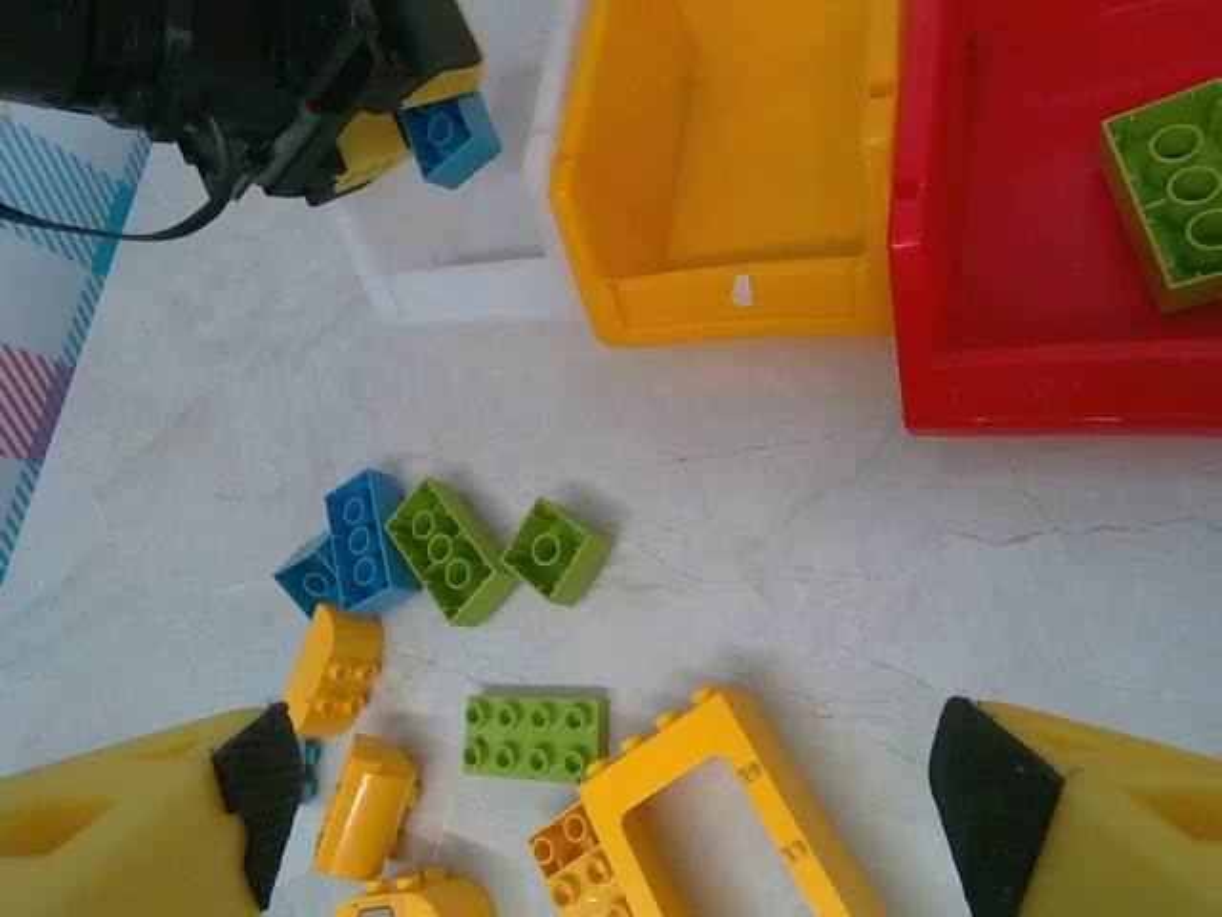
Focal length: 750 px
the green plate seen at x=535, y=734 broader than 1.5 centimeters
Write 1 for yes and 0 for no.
1
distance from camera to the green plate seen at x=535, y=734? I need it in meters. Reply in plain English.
The z-distance from the camera to the green plate seen at x=535, y=734 is 0.297 meters.
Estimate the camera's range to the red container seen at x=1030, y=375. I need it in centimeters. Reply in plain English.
From the lens, the red container seen at x=1030, y=375 is about 21.1 centimeters away.
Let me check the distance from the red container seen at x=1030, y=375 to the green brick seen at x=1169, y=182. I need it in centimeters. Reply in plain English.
From the red container seen at x=1030, y=375 to the green brick seen at x=1169, y=182 it is 8.0 centimeters.
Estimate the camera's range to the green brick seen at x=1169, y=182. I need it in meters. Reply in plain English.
Looking through the camera, the green brick seen at x=1169, y=182 is about 0.226 meters away.
